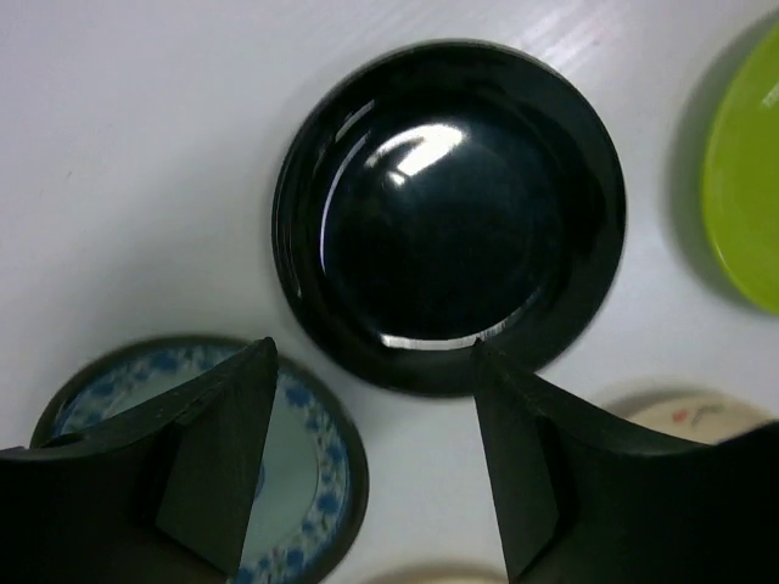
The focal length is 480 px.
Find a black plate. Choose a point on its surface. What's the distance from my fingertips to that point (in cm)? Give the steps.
Where the fingertips would meet: at (372, 352), depth ≈ 14.9 cm
Black plate: at (450, 201), depth ≈ 21.1 cm
Ahead = object depth - fingertip depth = 21.1 - 14.9 = 6.2 cm
Right of the fingertips ≈ 3.2 cm
Down from the fingertips ≈ -5.9 cm
Total distance = √(ahead² + right² + down²) = √(6.2² + 3.2² + (-5.9)²) = 9.1 cm
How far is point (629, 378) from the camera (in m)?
0.24
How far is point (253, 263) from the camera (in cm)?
21.1
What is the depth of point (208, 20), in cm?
18.6
